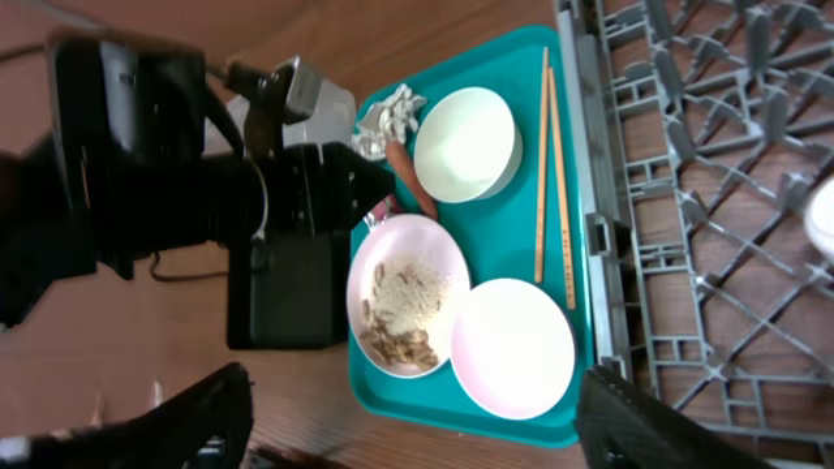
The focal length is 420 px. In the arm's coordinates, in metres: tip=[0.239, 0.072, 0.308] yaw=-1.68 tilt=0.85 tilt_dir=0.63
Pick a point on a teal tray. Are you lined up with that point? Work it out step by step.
Teal tray: at (490, 226)
Going straight down, the gripper lands at: (649, 328)
Gap right in the picture ≈ -0.147 m
Gap up in the picture ≈ 0.100 m
Picture right, in the arm's axes = (cos(yaw), sin(yaw)) = (cos(-1.68), sin(-1.68)) = (-0.109, -0.994)
Picture up, in the arm's axes = (-sin(yaw), cos(yaw)) = (0.994, -0.109)
Move = gap right · picture right + gap up · picture up = -0.147 · (-0.109, -0.994) + 0.100 · (0.994, -0.109) = (0.115, 0.135) m
Target = tip + move = (0.239, 0.072) + (0.115, 0.135) = (0.354, 0.207) m
Distance to move = √(0.115² + 0.135²) = 0.177 m
Lined up (within 0.02 m)? 0.177 ≥ 0.02, so no
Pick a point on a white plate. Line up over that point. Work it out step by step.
White plate: at (514, 349)
Going straight down, the gripper lands at: (649, 328)
Gap right in the picture ≈ -0.117 m
Gap up in the picture ≈ -0.025 m
Picture right, in the arm's axes = (cos(yaw), sin(yaw)) = (cos(-1.68), sin(-1.68)) = (-0.109, -0.994)
Picture up, in the arm's axes = (-sin(yaw), cos(yaw)) = (0.994, -0.109)
Move = gap right · picture right + gap up · picture up = -0.117 · (-0.109, -0.994) + (-0.025) · (0.994, -0.109) = (-0.012, 0.119) m
Target = tip + move = (0.239, 0.072) + (-0.012, 0.119) = (0.227, 0.191) m
Distance to move = √((-0.012)² + 0.119²) = 0.120 m
Already lined up (within 0.02 m)? 0.120 ≥ 0.02, so no
